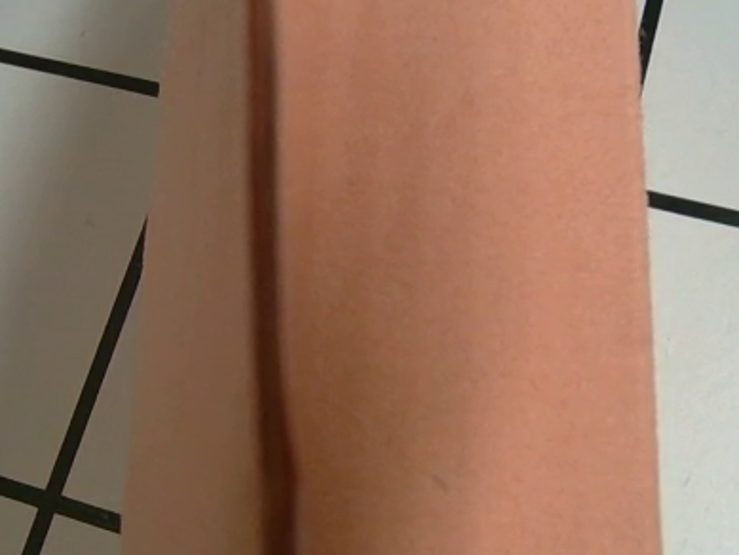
**How far from the camera would you say the point at x=443, y=116 is in inches?**
2.5in

**Give me the range from the camera to the point at x=525, y=179. Report lengths in inches.**
2.5in

**Find the depth of the point at x=29, y=362. Report lengths in inches.**
6.8in

**Distance of the point at x=57, y=286 from the lens in inches?**
7.0in

**So is the point at x=437, y=44 further from the camera than 1in, would you say?**
Yes

**What is the distance between the point at x=437, y=44 and the point at x=29, y=362, measured point to point in inches?**
5.6in

